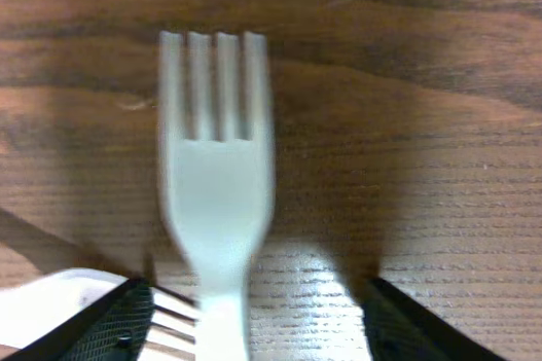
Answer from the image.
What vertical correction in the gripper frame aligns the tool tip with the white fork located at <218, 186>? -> 3.2 cm up
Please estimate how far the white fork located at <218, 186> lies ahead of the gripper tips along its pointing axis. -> 0.6 cm
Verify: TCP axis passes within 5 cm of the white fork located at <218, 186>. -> yes
